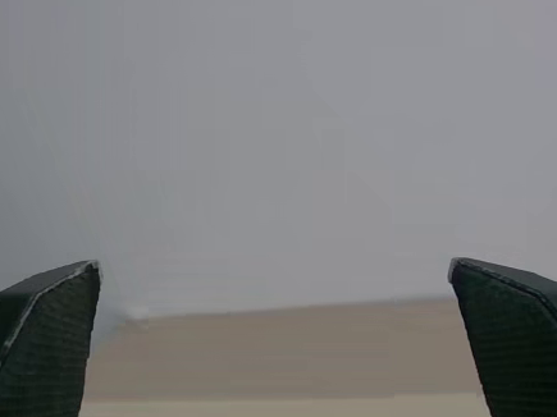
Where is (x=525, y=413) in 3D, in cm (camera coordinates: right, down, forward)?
(3.7, 3.1, 7.8)

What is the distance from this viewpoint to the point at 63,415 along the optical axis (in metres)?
0.07

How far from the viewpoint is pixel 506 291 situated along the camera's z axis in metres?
0.08

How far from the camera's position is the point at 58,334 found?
0.247 ft

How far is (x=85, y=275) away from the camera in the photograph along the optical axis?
0.298ft

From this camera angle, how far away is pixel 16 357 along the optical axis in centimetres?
6.1

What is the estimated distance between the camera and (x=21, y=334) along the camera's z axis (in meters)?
0.06

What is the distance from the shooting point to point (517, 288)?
0.08 m

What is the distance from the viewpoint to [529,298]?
77 millimetres

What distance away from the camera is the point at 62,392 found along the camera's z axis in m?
0.07
